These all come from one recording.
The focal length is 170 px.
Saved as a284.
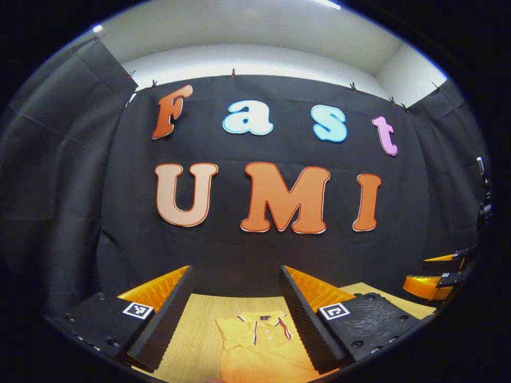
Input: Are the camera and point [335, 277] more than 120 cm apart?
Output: nope
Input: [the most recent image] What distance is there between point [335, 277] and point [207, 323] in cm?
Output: 58.6 cm
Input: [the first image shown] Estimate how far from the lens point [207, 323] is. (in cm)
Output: 41.6 cm
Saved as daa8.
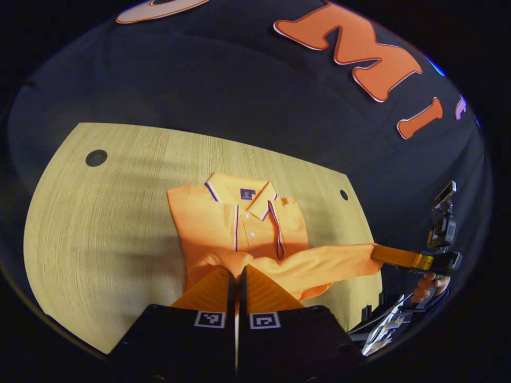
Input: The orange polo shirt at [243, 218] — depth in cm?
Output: 36.6 cm
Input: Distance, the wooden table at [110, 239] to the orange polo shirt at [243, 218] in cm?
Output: 28.0 cm
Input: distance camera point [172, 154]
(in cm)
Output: 37.4 cm
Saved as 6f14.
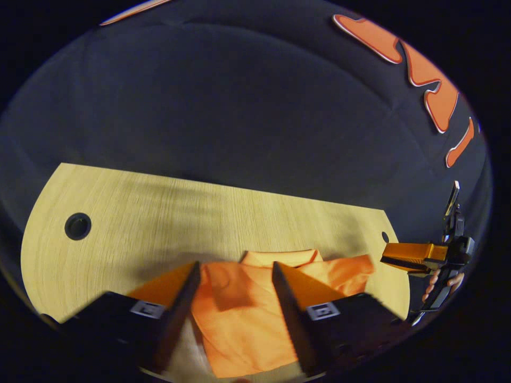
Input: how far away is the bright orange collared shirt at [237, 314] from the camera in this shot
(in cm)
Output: 18.1 cm
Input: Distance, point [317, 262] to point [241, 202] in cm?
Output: 20.0 cm
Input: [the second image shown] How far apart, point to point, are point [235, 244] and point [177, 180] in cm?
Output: 20.2 cm
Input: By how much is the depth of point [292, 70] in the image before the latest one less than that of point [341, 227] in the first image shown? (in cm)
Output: 38.6 cm
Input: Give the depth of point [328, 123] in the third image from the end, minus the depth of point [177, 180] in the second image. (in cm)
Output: 33.3 cm
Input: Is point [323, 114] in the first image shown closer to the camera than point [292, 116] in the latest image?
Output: nope
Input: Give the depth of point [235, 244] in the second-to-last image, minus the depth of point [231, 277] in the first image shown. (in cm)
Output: -34.5 cm
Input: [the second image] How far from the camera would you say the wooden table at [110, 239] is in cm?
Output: 20.9 cm
